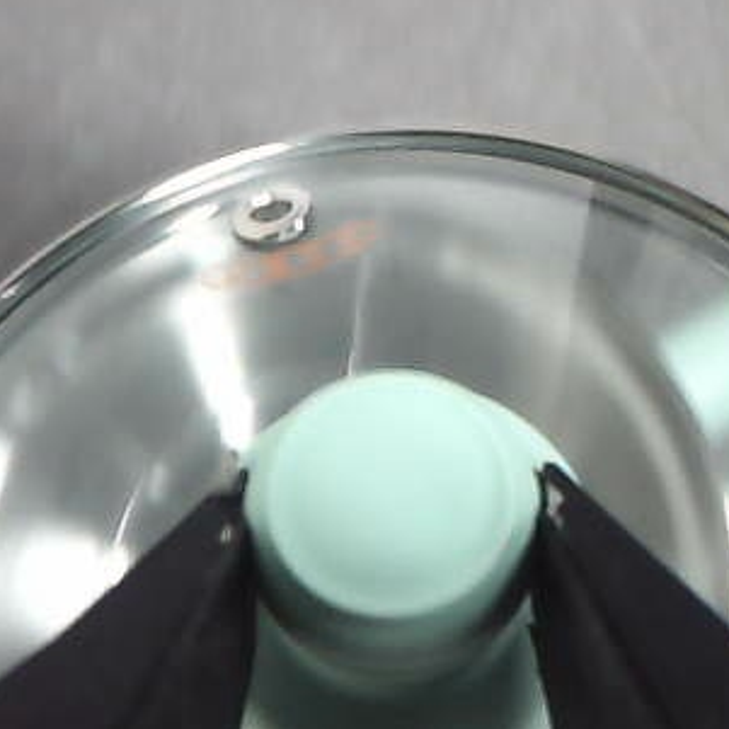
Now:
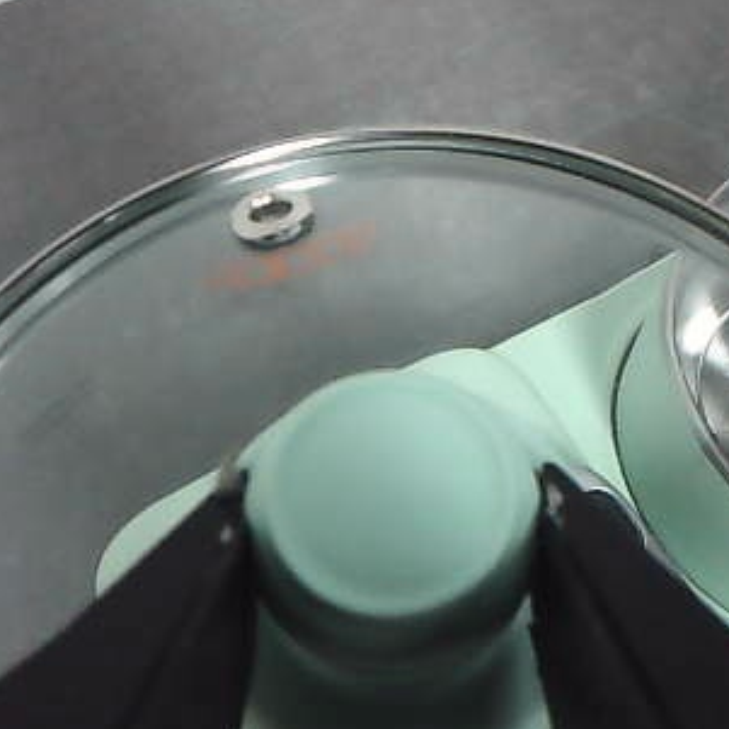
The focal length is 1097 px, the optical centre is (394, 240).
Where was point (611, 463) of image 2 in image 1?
out of view
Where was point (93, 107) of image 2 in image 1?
out of view
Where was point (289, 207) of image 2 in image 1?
moved
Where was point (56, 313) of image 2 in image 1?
moved
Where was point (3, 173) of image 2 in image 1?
out of view
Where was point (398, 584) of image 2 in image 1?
moved
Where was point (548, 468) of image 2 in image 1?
on the gripper
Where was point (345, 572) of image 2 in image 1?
moved
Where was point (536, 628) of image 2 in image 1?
on the gripper
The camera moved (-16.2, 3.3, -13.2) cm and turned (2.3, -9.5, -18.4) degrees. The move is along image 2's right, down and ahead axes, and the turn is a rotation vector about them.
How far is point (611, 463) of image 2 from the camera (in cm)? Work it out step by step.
Match in image 1: out of view, so can't triangulate
Depth by eye ≈ 40.6 cm
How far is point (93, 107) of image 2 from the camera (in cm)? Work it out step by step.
Match in image 1: out of view, so can't triangulate
Depth by eye ≈ 55.2 cm
